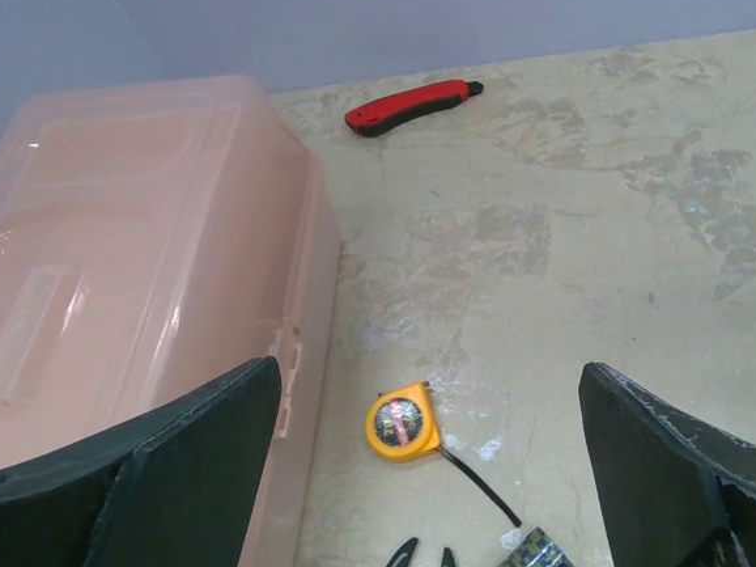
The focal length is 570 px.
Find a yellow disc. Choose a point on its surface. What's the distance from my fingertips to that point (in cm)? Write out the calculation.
Where the fingertips would meet: at (429, 371), depth ~ 14.8 cm
Yellow disc: at (402, 428), depth ~ 45.2 cm
Forward = object depth - fingertip depth = 45.2 - 14.8 = 30.4 cm
Right of the fingertips ~ -3.7 cm
Down from the fingertips ~ 9.7 cm
Straight-line distance = sqrt(forward**2 + right**2 + down**2) = sqrt(30.4**2 + (-3.7)**2 + 9.7**2) = 32.1 cm
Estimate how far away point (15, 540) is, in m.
0.058
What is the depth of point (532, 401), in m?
0.469
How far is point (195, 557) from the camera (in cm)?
9.9
